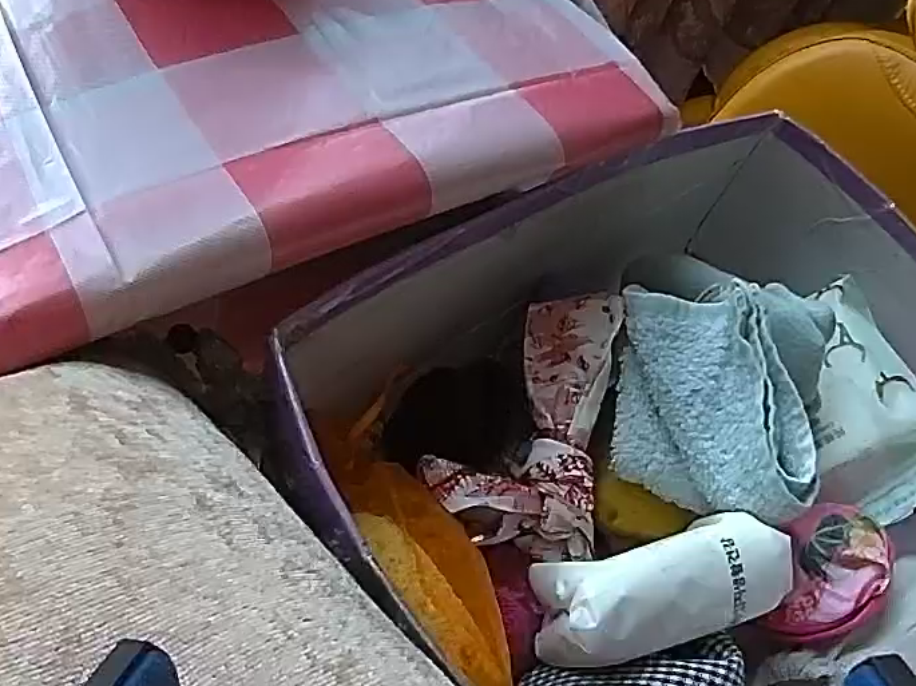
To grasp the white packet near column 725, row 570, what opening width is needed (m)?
0.035 metres
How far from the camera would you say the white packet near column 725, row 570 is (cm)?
26.6 centimetres
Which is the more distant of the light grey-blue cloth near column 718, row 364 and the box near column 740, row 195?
the box
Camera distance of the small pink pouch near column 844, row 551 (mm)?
310 millimetres
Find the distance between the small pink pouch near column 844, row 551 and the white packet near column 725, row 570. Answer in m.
0.077 metres
